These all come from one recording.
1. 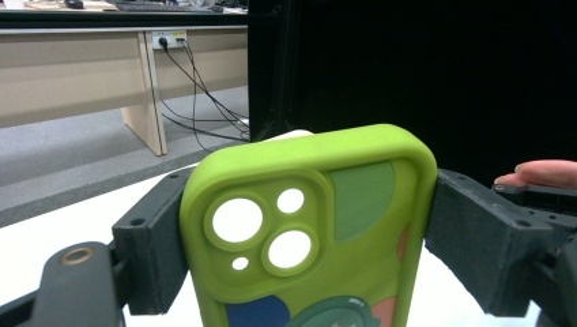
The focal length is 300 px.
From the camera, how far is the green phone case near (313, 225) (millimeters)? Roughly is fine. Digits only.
84
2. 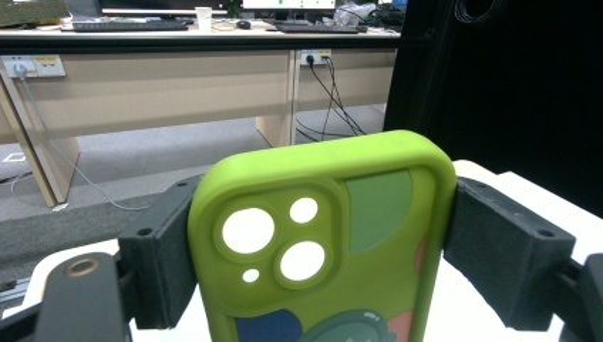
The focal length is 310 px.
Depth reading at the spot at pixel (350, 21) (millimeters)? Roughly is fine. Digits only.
1822
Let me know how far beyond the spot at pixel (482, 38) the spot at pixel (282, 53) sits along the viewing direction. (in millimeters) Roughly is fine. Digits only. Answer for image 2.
374
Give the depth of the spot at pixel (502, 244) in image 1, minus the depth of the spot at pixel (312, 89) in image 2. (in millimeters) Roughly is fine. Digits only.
-1637
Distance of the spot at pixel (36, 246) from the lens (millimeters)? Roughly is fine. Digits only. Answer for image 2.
1240
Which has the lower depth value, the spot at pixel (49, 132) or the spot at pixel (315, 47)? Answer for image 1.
spot at pixel (315, 47)
